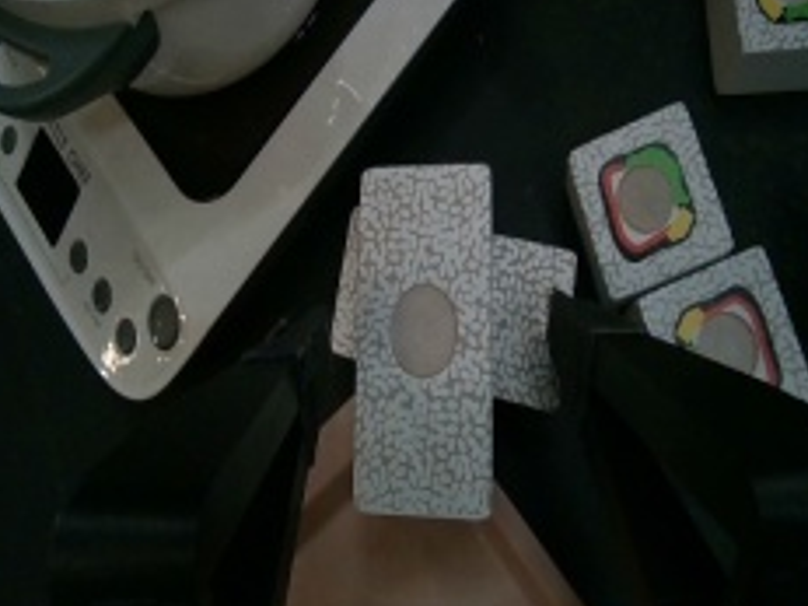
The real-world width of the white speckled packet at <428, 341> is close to 4 cm.
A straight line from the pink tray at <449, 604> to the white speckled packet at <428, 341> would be 6 cm long.
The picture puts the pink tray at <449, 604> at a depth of 17 cm.
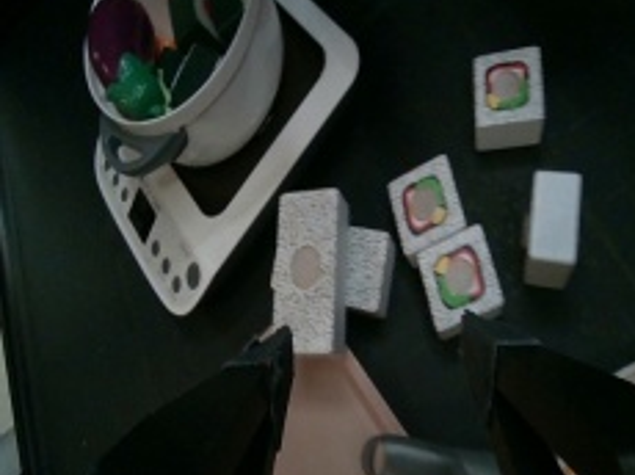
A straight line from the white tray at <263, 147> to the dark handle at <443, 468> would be 19 cm long.
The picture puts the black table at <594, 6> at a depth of 27 cm.
